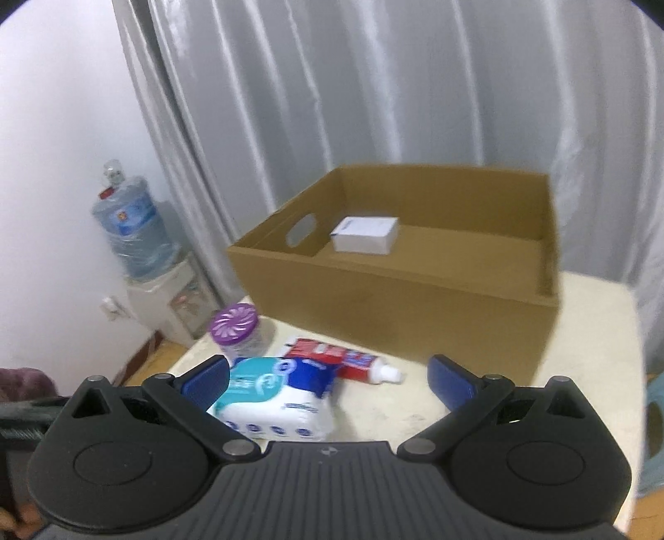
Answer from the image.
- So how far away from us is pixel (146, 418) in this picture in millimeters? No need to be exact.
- ~73 mm
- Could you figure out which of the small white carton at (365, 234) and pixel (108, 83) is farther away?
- pixel (108, 83)
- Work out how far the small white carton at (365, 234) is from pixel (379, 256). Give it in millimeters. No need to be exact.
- ~41 mm
